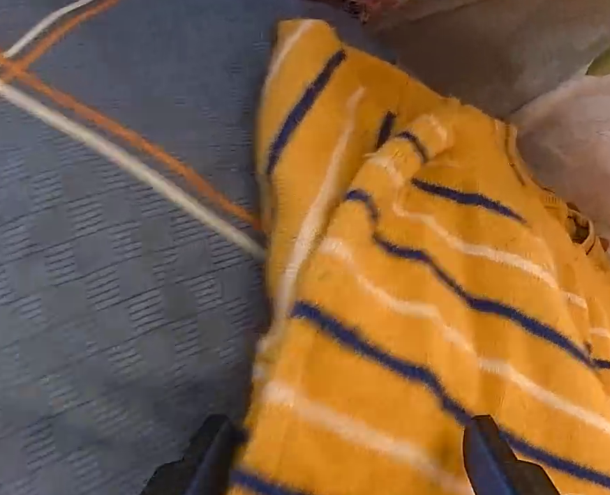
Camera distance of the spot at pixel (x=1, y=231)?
9.4 centimetres.

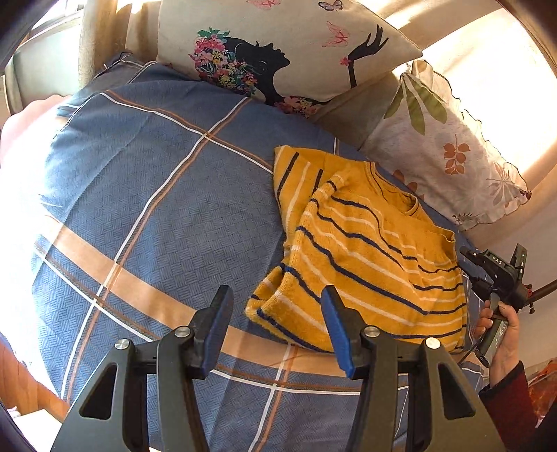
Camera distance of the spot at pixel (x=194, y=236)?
20.1 centimetres.

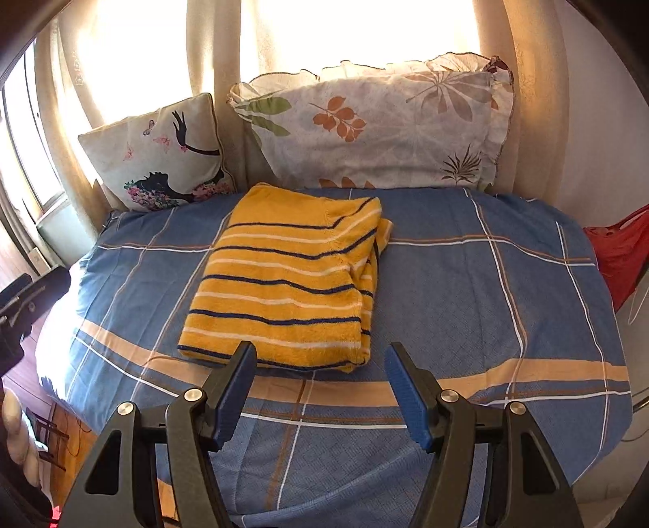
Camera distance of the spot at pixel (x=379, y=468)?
18.1 centimetres.

